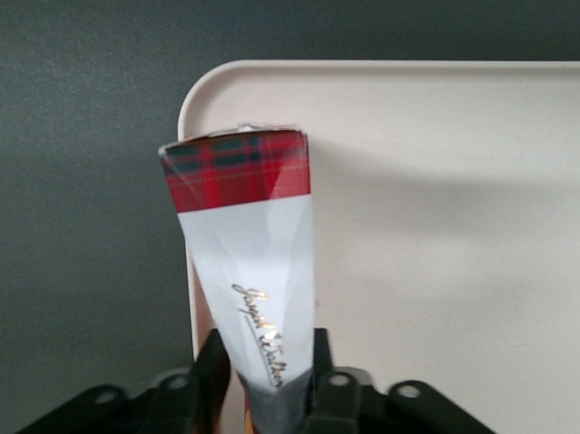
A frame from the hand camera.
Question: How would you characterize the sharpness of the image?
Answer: The image is somewhat soft, with limited fine detail.

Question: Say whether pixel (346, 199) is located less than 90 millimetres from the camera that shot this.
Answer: Nope.

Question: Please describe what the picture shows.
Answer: A black gripper holds a white package with a red plaid end and shiny script lettering over a pale tray with rounded corners, which rests on a dark surface.

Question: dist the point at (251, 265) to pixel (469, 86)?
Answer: 163 millimetres.

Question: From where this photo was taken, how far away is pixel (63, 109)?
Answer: 201 millimetres.

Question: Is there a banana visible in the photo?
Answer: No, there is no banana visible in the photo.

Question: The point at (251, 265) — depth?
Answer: 109 millimetres.

